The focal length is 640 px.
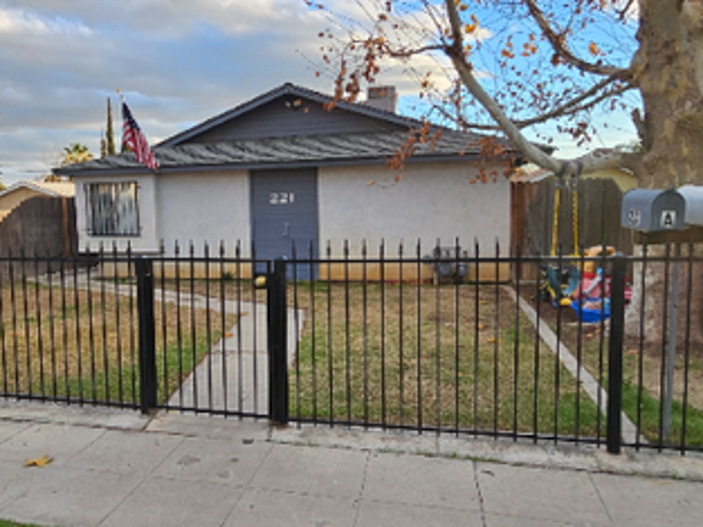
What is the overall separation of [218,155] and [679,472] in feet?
40.9

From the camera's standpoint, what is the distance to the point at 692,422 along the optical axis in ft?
19.0

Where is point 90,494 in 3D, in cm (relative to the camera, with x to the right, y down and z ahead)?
(-174, 153, 406)

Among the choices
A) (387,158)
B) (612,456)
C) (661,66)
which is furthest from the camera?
(387,158)

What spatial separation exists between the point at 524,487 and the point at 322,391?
2.48 metres

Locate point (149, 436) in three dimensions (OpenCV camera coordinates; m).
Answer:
(-1.68, 1.42, 5.10)

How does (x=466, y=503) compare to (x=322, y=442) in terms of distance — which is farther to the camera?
(x=322, y=442)

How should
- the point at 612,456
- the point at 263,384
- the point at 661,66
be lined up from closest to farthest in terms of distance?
the point at 612,456 → the point at 263,384 → the point at 661,66

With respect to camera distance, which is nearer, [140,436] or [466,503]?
[466,503]

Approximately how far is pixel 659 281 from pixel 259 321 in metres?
5.62

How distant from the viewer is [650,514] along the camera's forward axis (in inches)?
162

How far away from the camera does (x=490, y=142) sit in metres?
9.54

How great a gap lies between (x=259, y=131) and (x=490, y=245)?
644 cm

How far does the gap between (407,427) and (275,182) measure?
1043cm

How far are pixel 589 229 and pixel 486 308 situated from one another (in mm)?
3967

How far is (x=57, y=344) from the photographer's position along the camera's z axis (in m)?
8.53

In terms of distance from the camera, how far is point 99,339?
28.5 ft

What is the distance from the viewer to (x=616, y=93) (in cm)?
884

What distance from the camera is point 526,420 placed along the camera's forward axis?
230 inches

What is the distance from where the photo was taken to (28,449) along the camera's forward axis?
188 inches

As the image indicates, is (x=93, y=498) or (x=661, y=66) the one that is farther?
(x=661, y=66)

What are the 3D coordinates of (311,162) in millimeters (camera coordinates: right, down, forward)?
(-957, -2200, 14011)

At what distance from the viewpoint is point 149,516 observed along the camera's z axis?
380cm
